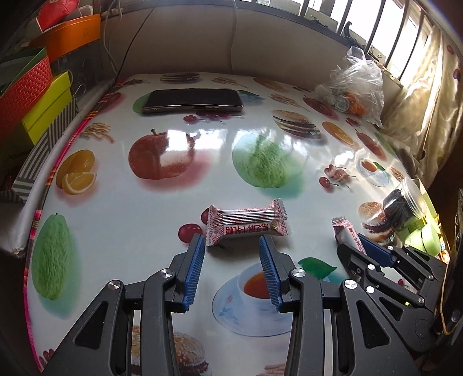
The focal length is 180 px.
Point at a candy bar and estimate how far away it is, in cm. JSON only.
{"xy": [256, 221], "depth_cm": 14.3}
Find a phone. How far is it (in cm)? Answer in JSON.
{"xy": [172, 99], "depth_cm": 25.0}
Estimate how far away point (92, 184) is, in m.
0.152
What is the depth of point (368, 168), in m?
0.254
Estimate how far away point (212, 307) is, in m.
0.115
